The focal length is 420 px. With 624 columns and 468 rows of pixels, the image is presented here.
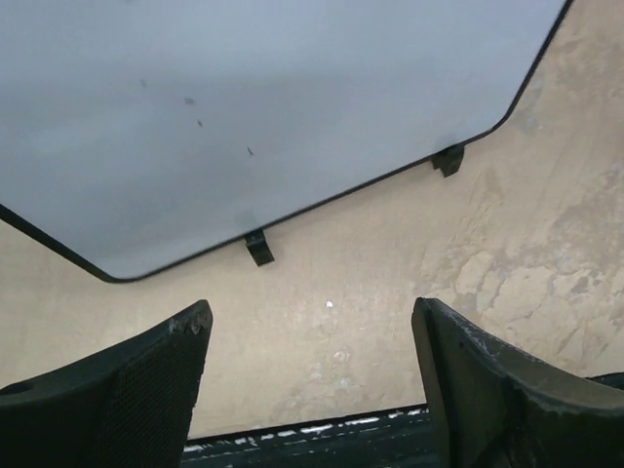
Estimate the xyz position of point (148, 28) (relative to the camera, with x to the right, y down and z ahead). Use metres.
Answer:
(-0.053, -0.067, 0.140)

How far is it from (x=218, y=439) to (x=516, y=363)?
0.964ft

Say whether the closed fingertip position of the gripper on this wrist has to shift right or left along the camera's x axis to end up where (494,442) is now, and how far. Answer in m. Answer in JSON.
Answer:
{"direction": "right", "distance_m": 0.034}

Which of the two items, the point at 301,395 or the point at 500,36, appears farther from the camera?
the point at 301,395

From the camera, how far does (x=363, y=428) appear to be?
0.345m

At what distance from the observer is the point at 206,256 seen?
0.306 metres

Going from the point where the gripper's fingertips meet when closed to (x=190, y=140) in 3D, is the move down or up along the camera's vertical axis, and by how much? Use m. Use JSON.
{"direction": "up", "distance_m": 0.068}

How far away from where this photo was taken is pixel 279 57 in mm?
170

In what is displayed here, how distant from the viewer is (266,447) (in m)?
0.328

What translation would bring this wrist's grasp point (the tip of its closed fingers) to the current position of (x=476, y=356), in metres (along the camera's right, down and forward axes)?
(0.035, 0.002, -0.054)

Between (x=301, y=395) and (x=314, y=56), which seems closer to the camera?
(x=314, y=56)

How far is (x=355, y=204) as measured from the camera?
1.065ft

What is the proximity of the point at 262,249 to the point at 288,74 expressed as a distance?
13.7 cm

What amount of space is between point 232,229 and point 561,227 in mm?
295

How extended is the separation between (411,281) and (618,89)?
264 millimetres

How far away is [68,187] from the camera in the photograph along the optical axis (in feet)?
0.609

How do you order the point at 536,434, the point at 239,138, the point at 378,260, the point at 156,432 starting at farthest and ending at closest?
the point at 378,260 > the point at 239,138 > the point at 156,432 > the point at 536,434

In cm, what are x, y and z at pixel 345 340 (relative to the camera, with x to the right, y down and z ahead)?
(2.8, 8.6, 33.6)

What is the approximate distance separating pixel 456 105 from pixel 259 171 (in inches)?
5.08

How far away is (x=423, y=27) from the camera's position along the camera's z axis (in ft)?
0.612

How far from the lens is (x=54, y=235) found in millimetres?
208

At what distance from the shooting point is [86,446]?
0.077 metres

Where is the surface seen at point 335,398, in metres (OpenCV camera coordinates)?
(0.020, 0.134, 0.340)

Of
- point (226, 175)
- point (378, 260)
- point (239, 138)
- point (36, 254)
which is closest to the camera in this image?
point (239, 138)

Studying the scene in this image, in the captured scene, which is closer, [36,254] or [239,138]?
[239,138]

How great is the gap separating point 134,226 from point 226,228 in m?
0.059

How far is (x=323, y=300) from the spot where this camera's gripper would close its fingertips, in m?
0.182
